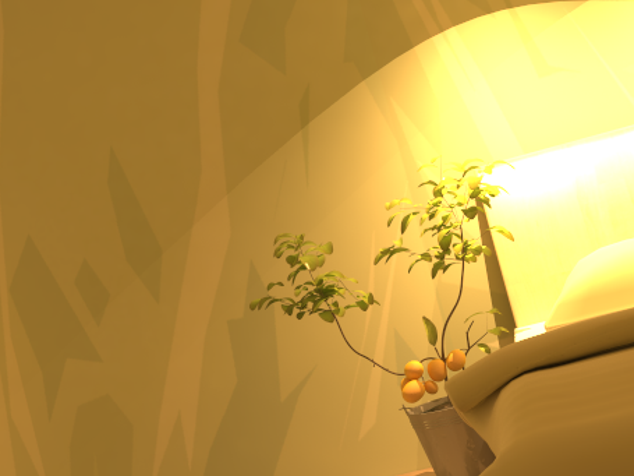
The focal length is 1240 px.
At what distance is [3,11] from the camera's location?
4224mm

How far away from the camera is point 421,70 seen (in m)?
4.01

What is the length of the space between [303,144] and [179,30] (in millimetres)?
576

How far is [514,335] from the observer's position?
142 inches

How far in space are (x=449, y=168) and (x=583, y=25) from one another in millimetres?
621

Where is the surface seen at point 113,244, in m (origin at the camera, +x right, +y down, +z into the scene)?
(-0.69, 0.02, 4.19)

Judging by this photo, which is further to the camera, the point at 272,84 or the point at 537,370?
the point at 272,84

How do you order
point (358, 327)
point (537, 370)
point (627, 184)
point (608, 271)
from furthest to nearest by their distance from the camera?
point (358, 327) > point (627, 184) > point (608, 271) > point (537, 370)

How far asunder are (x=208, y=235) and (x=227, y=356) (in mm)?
409

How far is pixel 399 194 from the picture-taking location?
4036 millimetres

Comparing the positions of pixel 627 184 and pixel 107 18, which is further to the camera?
pixel 107 18

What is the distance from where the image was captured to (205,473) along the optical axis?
13.6ft

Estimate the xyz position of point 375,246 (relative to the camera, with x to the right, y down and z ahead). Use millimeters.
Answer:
(191, 27, 4050)

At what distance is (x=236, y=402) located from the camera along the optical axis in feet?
13.6

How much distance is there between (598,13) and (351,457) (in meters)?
1.64

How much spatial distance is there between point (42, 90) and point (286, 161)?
89 centimetres

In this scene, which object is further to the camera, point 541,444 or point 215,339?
point 215,339

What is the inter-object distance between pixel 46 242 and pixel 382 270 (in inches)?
45.5

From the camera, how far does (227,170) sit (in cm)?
412

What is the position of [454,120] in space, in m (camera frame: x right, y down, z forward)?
(0.45, -0.38, 4.00)

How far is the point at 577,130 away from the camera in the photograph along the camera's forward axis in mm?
3946

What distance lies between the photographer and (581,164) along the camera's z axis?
385 cm

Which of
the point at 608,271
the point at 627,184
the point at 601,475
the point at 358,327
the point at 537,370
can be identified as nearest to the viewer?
the point at 601,475
